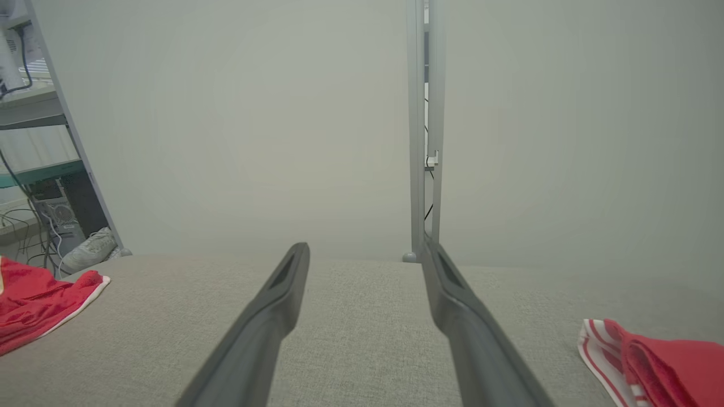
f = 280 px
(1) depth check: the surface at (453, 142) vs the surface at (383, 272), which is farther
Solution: surface at (453, 142)
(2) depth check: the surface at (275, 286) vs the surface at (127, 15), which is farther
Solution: surface at (127, 15)
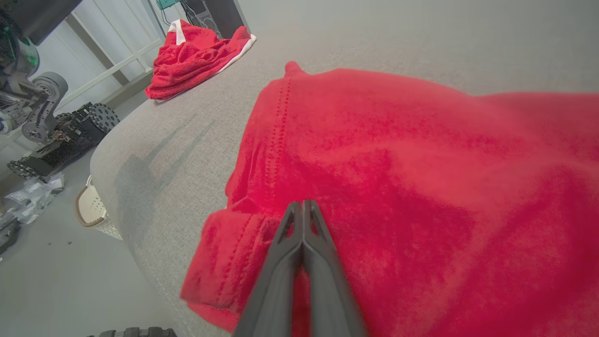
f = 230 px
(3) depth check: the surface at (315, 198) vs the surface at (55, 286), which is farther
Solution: surface at (55, 286)
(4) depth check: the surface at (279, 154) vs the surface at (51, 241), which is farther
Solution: surface at (51, 241)
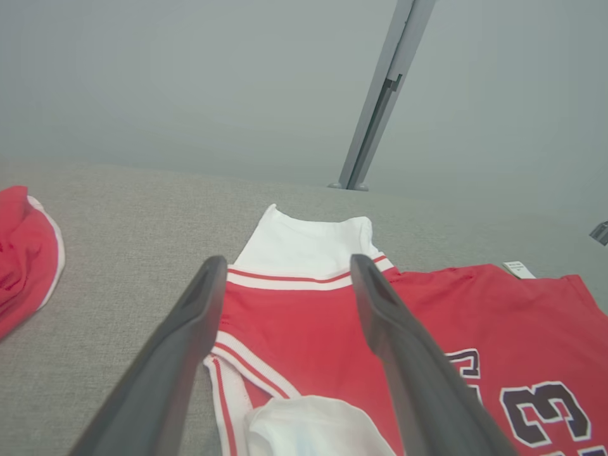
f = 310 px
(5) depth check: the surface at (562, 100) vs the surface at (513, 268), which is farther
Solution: surface at (562, 100)
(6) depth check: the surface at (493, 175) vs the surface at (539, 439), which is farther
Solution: surface at (493, 175)
